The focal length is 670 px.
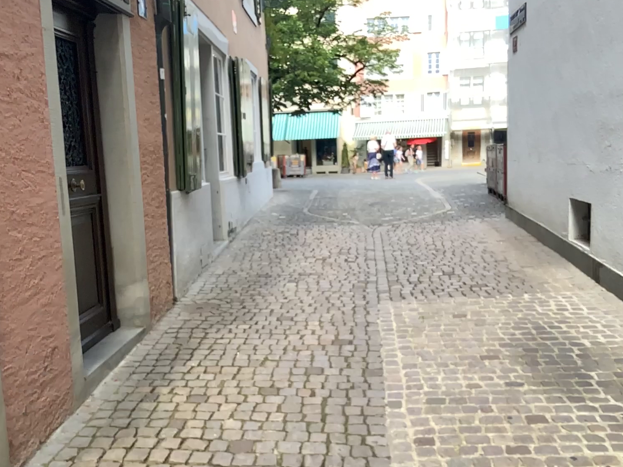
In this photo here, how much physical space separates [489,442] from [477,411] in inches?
12.0

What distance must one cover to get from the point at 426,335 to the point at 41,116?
259cm

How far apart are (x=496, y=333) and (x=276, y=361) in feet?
4.61

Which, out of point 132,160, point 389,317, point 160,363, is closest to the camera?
point 160,363

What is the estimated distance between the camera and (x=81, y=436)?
301cm

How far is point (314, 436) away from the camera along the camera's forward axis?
9.83ft

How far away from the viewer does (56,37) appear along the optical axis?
320cm

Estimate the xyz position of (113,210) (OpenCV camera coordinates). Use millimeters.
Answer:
(-1257, -145, 4260)

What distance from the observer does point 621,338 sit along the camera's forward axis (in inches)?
157

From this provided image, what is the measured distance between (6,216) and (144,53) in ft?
7.19

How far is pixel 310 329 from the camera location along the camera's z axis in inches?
177

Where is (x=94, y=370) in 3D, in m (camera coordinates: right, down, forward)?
(-1.19, 0.75, 3.66)

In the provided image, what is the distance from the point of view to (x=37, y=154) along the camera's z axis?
117 inches

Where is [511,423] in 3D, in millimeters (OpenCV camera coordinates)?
(895, 851, 3005)

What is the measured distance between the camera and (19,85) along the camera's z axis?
2849 millimetres

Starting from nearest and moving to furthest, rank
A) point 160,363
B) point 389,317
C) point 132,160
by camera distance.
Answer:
1. point 160,363
2. point 132,160
3. point 389,317

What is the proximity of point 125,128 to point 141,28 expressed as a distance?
2.33 ft

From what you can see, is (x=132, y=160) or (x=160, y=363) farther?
(x=132, y=160)

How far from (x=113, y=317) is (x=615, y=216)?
11.7 feet

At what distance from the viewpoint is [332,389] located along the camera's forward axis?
3.50 metres

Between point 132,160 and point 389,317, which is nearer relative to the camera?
point 132,160

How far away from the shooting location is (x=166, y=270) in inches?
196
